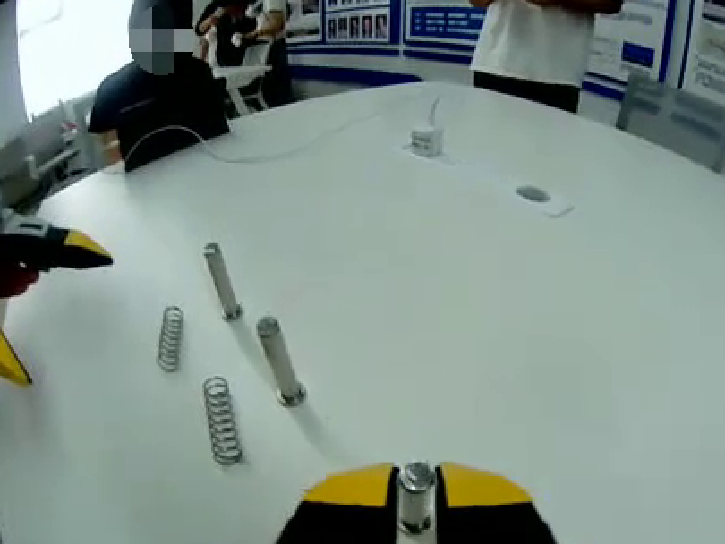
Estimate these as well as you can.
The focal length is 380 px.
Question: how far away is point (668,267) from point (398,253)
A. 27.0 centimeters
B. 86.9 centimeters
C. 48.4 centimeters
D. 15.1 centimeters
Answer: A. 27.0 centimeters

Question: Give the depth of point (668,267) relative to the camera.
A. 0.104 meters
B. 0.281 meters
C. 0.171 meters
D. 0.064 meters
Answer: B. 0.281 meters

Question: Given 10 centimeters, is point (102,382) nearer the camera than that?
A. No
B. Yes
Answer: A. No

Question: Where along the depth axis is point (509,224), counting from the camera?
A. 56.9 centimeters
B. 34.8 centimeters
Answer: B. 34.8 centimeters

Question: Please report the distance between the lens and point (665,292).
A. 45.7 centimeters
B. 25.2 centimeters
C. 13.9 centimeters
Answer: B. 25.2 centimeters

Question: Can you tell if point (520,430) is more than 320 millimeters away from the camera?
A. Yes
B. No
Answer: B. No

